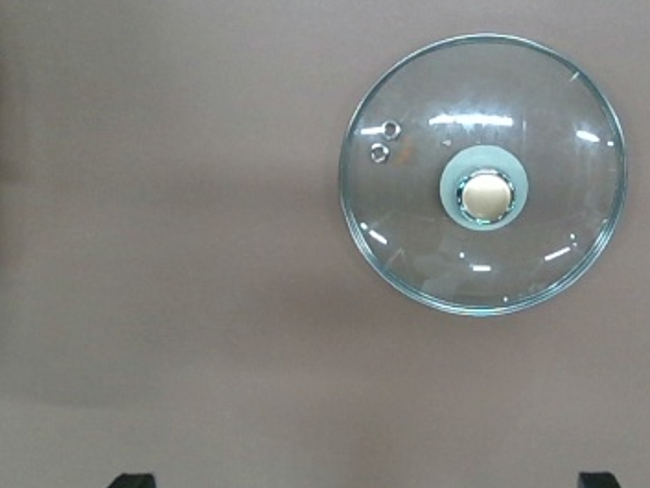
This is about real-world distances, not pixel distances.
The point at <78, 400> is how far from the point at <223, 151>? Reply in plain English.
About 11.0 inches, straight-line.
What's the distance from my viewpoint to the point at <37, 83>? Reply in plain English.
I'd estimate 24.0 inches.
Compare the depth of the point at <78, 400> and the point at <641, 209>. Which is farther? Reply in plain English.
the point at <78, 400>
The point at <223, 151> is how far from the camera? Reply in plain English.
Depth: 23.9 inches.
